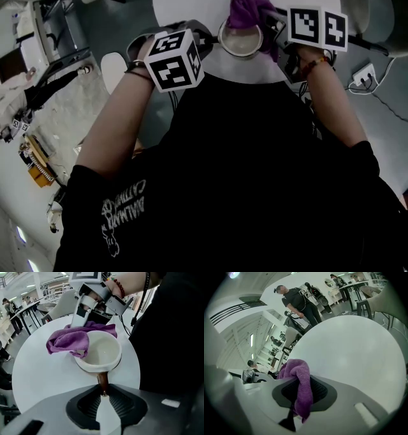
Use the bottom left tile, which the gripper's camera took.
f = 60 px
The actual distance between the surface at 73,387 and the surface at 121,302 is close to 25 cm.
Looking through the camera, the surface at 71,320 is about 27 cm away.
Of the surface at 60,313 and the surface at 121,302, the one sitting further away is the surface at 60,313.
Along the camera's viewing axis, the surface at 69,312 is 57 cm out.
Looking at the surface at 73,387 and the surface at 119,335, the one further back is the surface at 119,335.
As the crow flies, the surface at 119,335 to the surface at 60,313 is 70 cm.
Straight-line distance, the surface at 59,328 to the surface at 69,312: 51 cm.
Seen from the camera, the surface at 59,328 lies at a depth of 24 cm.
